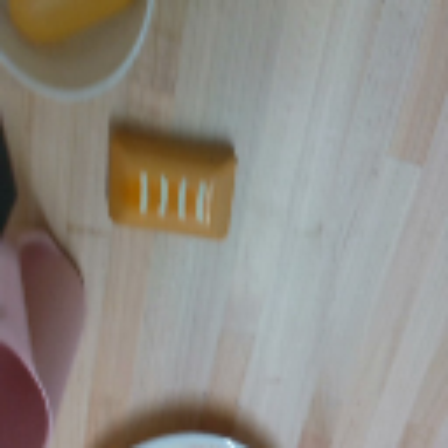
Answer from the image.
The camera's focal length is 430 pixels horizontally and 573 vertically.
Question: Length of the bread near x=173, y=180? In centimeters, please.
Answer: Looks like 8.9 centimeters.

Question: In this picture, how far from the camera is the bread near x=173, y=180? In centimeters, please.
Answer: About 31.2 centimeters from the camera.

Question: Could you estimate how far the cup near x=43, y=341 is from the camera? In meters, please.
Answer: Maybe 0.278 meters.

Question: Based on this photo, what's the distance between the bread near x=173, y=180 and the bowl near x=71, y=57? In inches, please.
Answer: Approximately 3.6 inches.

